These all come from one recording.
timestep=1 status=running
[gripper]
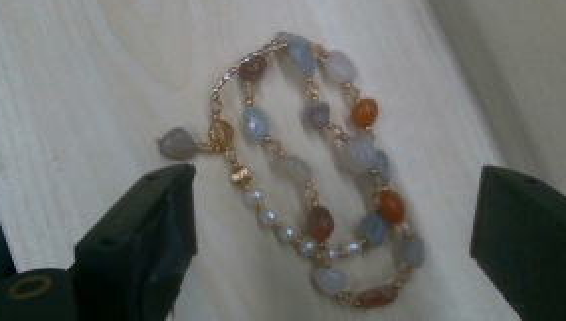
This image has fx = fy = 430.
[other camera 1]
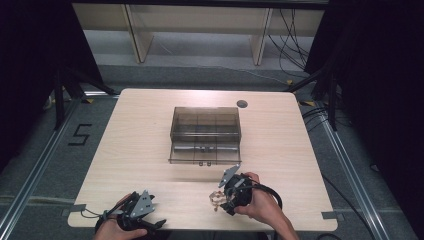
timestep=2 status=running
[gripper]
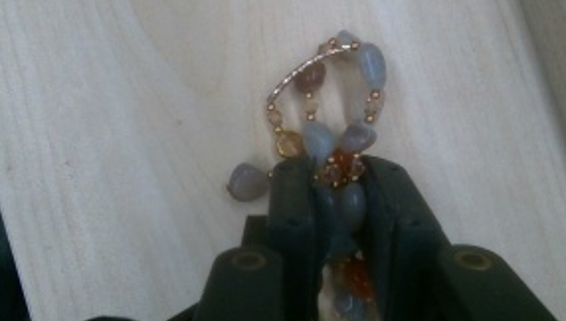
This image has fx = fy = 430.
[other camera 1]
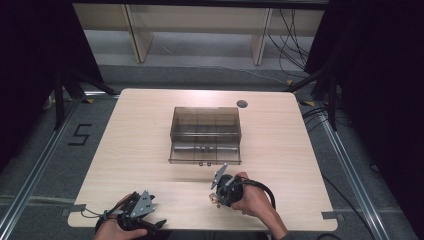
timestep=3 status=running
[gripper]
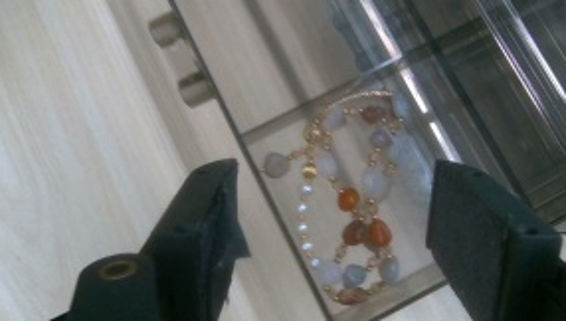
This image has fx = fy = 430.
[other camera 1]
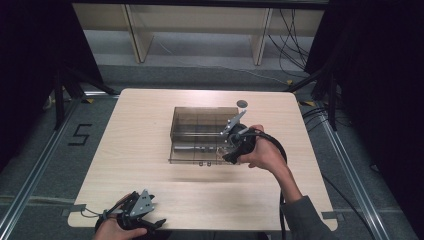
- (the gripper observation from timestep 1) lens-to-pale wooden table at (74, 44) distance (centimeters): 13.4
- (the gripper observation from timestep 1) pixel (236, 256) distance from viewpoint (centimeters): 12.5
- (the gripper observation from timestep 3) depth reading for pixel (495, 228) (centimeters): 7.5
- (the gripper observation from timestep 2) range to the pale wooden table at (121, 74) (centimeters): 11.4
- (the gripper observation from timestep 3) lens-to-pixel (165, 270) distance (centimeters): 7.2
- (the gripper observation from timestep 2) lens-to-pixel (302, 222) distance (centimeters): 7.1
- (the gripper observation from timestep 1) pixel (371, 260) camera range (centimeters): 12.6
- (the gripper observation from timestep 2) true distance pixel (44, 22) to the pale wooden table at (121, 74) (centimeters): 2.6
